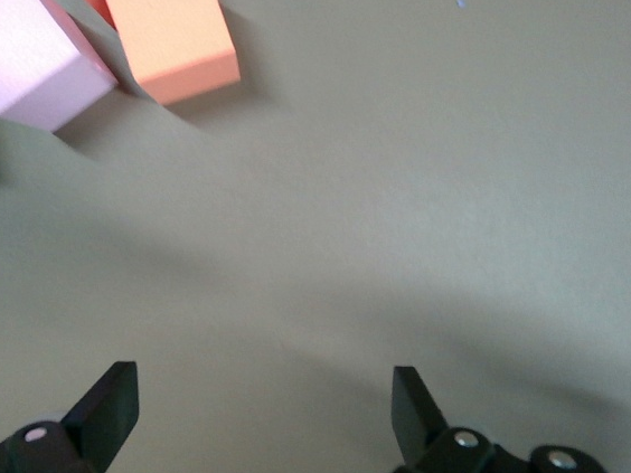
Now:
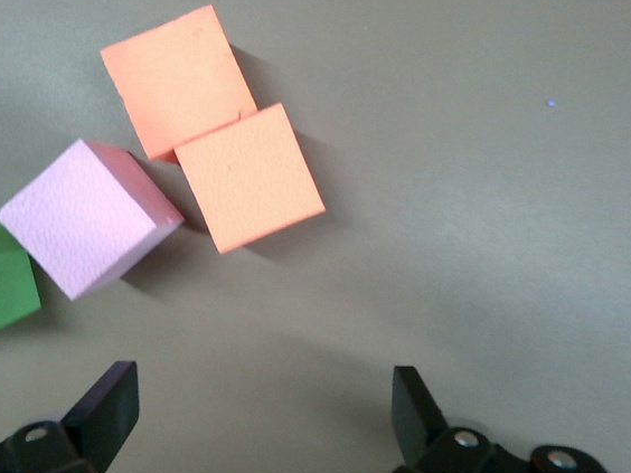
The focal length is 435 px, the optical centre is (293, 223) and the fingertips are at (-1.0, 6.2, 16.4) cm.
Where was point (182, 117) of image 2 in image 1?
out of view
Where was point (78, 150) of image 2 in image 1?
out of view
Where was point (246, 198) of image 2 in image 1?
[164, 35]
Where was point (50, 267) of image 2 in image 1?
out of view
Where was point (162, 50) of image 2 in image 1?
out of view
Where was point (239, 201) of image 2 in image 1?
[158, 37]
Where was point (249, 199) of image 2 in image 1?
[167, 36]
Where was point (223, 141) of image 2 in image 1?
out of view
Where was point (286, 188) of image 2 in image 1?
[201, 29]
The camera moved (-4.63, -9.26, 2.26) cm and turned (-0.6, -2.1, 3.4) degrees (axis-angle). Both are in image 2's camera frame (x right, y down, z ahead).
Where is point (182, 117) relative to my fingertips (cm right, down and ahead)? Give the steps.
Match in image 1: out of view, so can't triangulate
Estimated depth ≈ 22.1 cm
Right of the camera = (x − centre x) × depth / focal length = (182 − 293) × 22.1 / 435 = -5.6 cm
Down from the camera = (y − centre y) × depth / focal length = (117 − 223) × 22.1 / 435 = -5.4 cm
Offset = (right, down, depth) − fingertips = (-5.6, -5.4, 22.1) − (-1.0, 6.2, 16.4) = (-4.6, -11.6, 5.7) cm
Would the fingertips close on that exact spot? no
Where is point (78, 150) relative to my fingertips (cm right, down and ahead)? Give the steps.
Match in image 1: out of view, so can't triangulate
Estimated depth ≈ 21.7 cm
Right of the camera = (x − centre x) × depth / focal length = (78 − 293) × 21.7 / 435 = -10.7 cm
Down from the camera = (y − centre y) × depth / focal length = (150 − 223) × 21.7 / 435 = -3.6 cm
Offset = (right, down, depth) − fingertips = (-10.7, -3.6, 21.7) − (-1.0, 6.2, 16.4) = (-9.7, -9.8, 5.3) cm
Would the fingertips close on that exact spot? no
